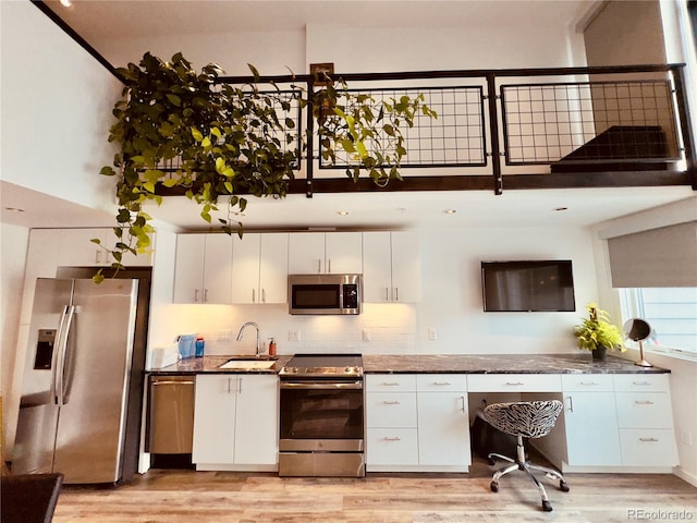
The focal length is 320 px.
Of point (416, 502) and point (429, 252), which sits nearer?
point (416, 502)

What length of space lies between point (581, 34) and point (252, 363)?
5460 mm

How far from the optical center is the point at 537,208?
2.90m

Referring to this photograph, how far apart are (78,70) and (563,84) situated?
3.67m

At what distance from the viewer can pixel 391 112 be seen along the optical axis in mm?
2154

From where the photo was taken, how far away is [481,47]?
3900 mm

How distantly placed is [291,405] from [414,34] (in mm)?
4432

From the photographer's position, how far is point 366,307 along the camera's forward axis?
360 centimetres

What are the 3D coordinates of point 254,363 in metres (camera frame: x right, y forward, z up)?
(-0.99, 3.31, -1.07)

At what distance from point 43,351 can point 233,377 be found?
1534 millimetres

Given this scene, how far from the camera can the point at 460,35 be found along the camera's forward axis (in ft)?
12.8

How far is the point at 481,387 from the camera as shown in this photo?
281cm

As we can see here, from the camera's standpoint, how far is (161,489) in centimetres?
262

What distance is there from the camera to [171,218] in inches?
121

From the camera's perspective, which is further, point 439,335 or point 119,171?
point 439,335

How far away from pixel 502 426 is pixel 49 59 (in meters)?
4.22

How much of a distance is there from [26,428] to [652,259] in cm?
554

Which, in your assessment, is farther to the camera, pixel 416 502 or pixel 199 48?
pixel 199 48

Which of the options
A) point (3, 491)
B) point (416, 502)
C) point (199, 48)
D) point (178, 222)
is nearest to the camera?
point (3, 491)

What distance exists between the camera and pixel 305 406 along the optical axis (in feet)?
9.23

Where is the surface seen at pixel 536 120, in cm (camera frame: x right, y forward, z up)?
(229, 385, 172)

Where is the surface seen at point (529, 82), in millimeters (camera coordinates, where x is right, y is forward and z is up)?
(2178, 3799, 2152)

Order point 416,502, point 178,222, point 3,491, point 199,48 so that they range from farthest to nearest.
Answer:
point 199,48, point 178,222, point 416,502, point 3,491
